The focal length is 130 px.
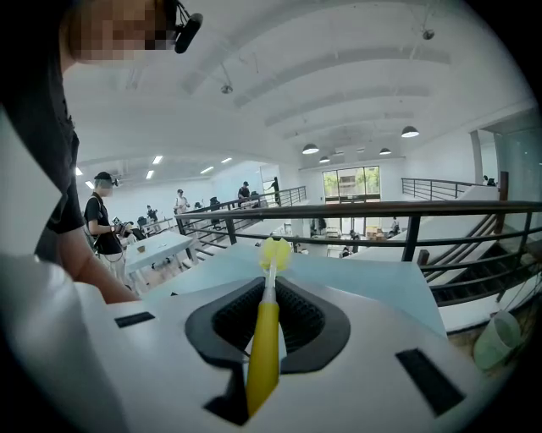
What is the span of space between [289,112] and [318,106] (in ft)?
3.097

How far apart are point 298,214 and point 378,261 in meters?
0.520

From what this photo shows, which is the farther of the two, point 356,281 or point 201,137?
point 201,137

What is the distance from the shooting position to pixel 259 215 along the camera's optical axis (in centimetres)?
95.5

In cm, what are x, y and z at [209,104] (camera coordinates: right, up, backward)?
(-145.1, 266.5, -232.6)

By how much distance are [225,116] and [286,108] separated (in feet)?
6.230

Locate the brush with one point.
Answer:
(264, 354)

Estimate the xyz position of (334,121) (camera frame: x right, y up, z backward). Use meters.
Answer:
(2.373, 3.459, -3.794)

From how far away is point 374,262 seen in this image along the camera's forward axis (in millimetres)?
506

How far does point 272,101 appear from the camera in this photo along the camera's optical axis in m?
2.922

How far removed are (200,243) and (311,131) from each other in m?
5.312

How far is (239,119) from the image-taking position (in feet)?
10.353

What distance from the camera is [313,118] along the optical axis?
3748 mm

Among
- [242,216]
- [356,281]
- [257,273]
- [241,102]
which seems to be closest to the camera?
[356,281]

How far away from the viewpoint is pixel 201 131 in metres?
2.340

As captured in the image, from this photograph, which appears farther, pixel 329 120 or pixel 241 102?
pixel 329 120

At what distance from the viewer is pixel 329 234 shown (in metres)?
6.904

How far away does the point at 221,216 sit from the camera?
3.938ft
